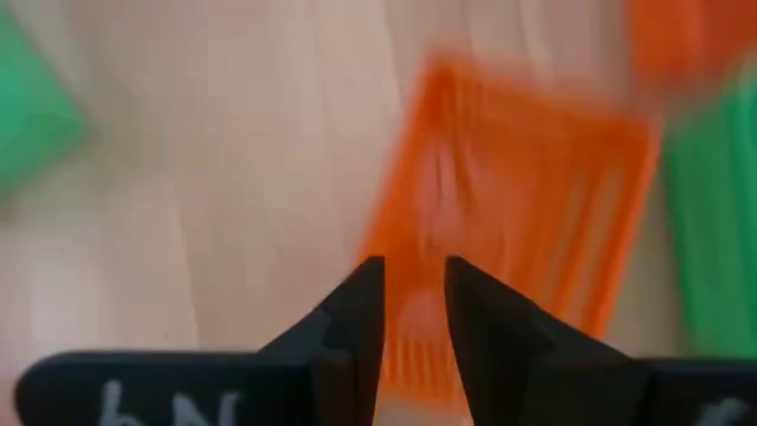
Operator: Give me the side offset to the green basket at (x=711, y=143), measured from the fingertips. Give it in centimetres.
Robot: Right by 15.7 centimetres.
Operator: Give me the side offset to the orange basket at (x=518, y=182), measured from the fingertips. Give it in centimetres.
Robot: Right by 7.8 centimetres.
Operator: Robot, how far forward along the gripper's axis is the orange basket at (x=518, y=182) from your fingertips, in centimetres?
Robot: 13.9 centimetres.
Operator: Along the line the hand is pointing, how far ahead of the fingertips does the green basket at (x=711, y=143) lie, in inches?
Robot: 3.8 inches.
